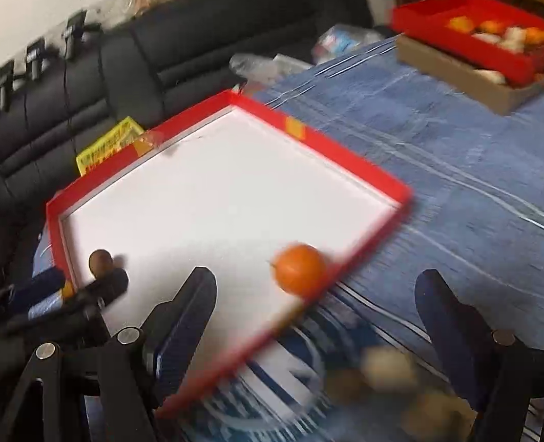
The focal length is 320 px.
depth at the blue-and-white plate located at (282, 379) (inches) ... 6.9
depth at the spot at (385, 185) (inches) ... 9.0
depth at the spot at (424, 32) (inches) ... 13.3
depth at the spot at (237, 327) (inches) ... 7.9
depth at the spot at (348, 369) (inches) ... 6.3
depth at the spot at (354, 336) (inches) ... 7.1
